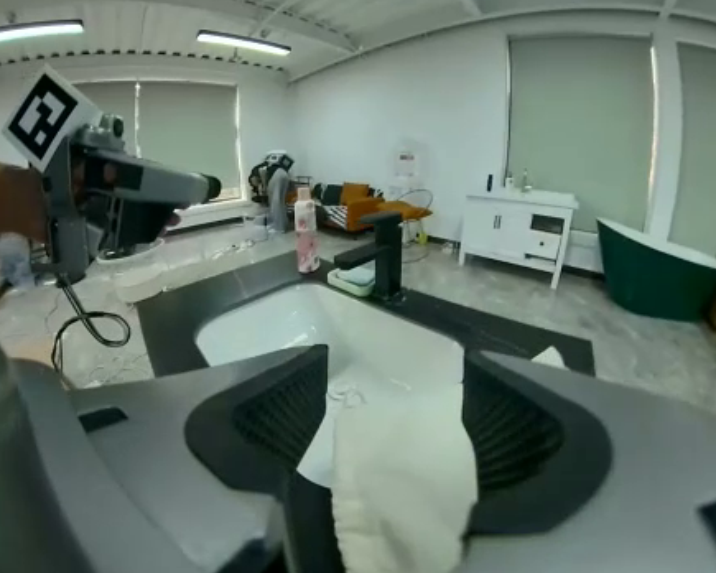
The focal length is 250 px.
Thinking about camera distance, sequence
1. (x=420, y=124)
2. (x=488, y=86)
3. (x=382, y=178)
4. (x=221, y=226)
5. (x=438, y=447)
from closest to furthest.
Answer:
(x=438, y=447) → (x=488, y=86) → (x=420, y=124) → (x=382, y=178) → (x=221, y=226)

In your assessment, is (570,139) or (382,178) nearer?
(570,139)

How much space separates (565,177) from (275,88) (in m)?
5.080

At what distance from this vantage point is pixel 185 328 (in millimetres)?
432

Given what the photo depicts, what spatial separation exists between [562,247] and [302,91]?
4871mm

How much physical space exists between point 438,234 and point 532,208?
132.3cm

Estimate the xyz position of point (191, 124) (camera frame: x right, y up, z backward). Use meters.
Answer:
(-2.941, 2.565, -3.309)

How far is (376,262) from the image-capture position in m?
0.492

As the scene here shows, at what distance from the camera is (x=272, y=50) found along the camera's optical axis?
2.174 m

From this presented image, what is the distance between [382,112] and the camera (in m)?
2.834

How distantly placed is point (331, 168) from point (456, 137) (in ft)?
7.327

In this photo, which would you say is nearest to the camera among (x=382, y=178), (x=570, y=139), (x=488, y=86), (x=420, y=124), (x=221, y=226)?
(x=570, y=139)

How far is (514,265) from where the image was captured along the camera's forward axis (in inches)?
89.88

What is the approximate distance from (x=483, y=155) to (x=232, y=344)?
2799 mm

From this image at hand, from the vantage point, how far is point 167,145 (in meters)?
3.203

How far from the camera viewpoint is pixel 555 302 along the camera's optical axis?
1649 millimetres

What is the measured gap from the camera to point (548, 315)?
153.1 cm

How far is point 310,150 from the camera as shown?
412.2 centimetres

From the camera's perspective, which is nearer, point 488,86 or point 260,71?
point 488,86

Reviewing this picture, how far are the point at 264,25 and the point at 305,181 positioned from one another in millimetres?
2762

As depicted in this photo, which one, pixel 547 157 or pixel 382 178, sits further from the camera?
pixel 382 178

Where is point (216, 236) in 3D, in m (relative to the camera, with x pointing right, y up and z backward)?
(-2.211, 0.699, -3.614)

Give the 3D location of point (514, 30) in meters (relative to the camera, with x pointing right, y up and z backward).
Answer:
(1.550, 2.537, -1.372)
